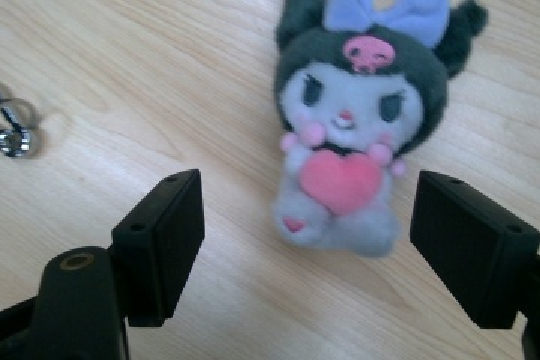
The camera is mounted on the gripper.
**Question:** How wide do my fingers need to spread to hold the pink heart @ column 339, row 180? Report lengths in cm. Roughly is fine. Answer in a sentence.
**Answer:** The pink heart @ column 339, row 180 is approximately 3 centimetres in width.

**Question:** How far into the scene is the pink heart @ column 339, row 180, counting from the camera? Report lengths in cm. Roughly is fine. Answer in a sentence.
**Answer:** From where the picture was taken, the pink heart @ column 339, row 180 is about 12 centimetres away.

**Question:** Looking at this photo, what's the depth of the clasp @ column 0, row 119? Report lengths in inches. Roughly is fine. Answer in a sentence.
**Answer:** From the viewpoint of this photo, the clasp @ column 0, row 119 is 7 inches away.

